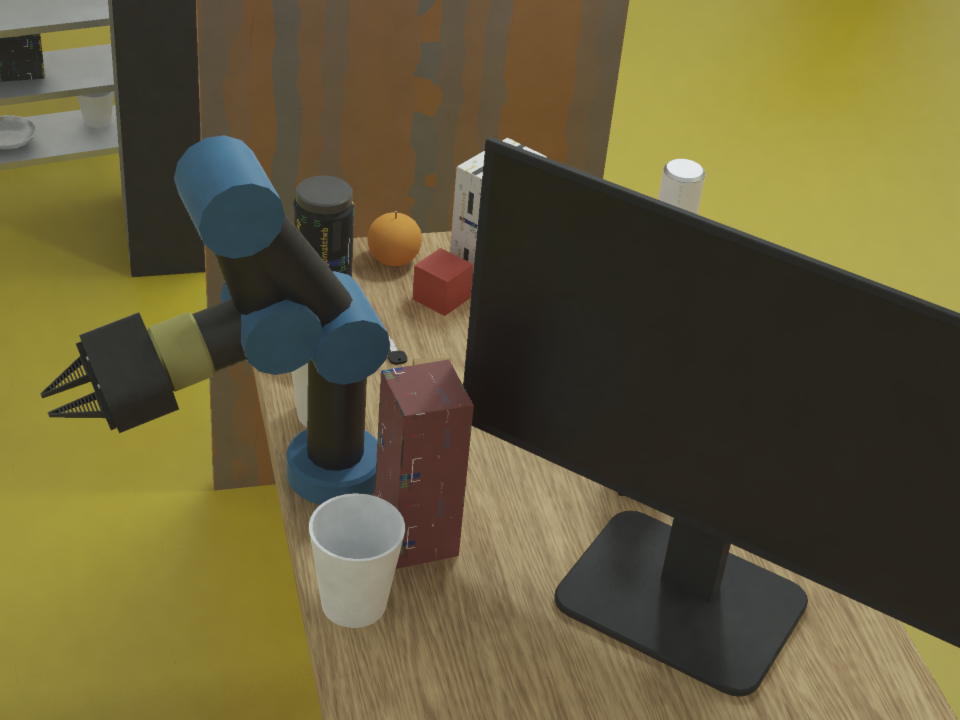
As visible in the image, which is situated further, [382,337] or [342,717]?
[382,337]

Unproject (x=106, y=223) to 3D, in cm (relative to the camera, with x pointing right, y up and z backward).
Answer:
(-76.2, 27.8, -324.9)

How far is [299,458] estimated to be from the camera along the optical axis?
1.670 meters

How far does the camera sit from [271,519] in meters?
2.619

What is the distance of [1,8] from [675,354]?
2275 millimetres

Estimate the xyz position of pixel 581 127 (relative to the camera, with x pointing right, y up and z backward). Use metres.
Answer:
(0.152, 0.347, -2.379)

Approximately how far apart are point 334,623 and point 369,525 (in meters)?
0.100

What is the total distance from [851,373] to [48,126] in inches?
100.27

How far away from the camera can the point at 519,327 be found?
151.8cm

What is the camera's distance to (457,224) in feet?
6.409

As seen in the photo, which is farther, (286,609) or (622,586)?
(286,609)

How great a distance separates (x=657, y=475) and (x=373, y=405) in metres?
0.407

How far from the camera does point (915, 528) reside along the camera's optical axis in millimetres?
1392

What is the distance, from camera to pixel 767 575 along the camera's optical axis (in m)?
1.624

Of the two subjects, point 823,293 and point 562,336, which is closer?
point 823,293

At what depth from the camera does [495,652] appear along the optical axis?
152.9 cm

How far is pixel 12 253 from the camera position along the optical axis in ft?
10.310

